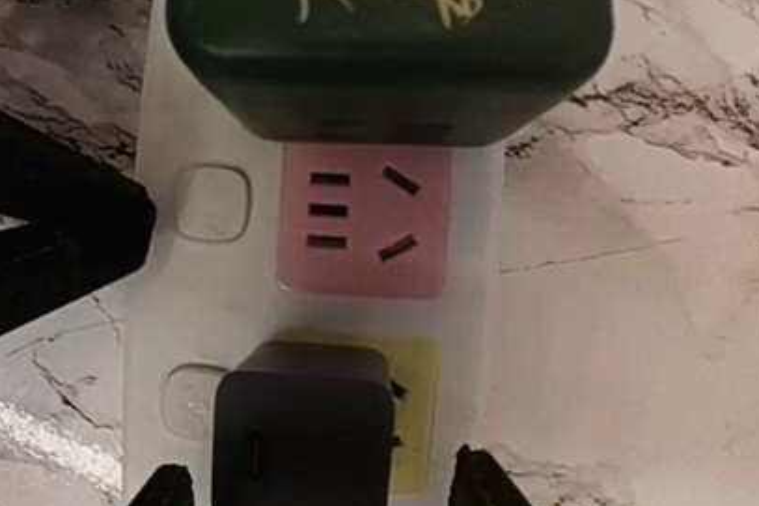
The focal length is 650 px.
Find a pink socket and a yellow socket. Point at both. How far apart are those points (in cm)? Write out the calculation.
Pink socket: pixel (366, 219), depth ~ 12.9 cm
Yellow socket: pixel (413, 424), depth ~ 12.3 cm
Gap across the image ~ 4.3 cm
Depth gap = 12.9 - 12.3 = 0.6 cm
Straight-line distance = sqrt(gap across the image**2 + depth gap**2) = sqrt(4.3**2 + 0.6**2) = 4.3 cm
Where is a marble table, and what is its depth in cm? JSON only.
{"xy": [696, 284], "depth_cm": 14.9}
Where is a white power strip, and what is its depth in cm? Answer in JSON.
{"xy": [230, 322], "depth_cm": 12.8}
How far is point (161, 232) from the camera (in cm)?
13.2
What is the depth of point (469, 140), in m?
0.12
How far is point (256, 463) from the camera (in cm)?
9.3
